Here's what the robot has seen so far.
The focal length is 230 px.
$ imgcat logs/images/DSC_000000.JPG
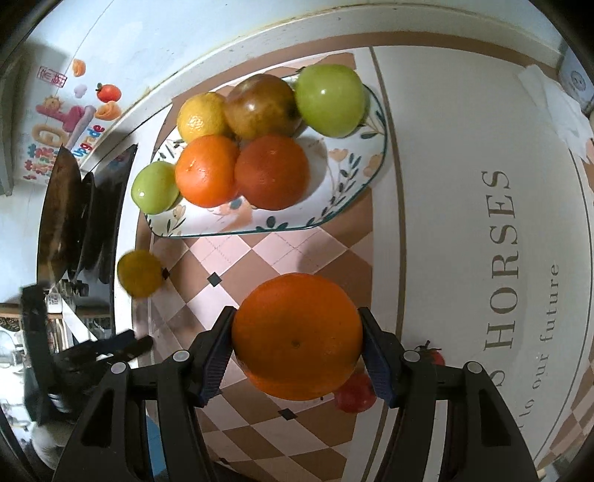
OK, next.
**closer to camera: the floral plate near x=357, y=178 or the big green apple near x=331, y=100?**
big green apple

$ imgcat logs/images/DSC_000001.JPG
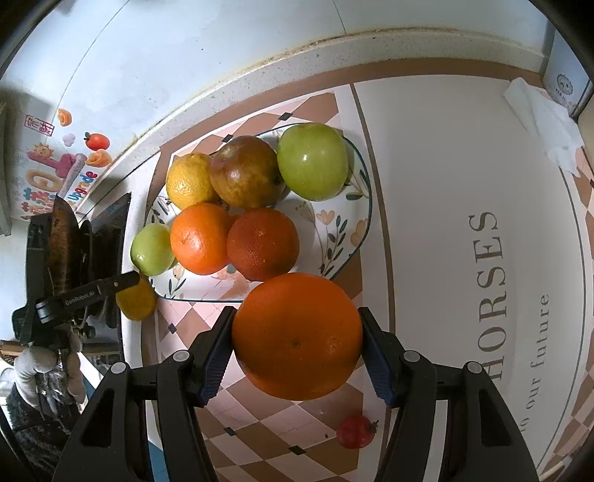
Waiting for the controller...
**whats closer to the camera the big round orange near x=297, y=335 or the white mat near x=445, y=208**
big round orange

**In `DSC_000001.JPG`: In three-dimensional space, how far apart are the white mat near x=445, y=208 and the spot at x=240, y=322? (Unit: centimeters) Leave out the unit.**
16.8

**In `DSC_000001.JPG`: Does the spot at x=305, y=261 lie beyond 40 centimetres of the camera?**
no

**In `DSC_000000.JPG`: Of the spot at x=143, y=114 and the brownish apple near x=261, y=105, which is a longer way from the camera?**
spot at x=143, y=114

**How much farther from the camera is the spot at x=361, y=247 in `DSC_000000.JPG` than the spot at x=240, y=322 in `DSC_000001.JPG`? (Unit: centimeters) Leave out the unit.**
7.2

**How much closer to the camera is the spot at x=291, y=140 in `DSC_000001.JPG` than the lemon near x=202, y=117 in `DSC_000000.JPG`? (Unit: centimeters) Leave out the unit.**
2.4

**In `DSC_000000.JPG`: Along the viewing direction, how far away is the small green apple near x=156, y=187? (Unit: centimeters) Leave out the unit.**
19.5

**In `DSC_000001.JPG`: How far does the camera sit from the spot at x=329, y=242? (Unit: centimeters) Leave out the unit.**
17.5

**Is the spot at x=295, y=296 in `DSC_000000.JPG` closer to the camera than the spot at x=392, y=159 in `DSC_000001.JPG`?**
yes

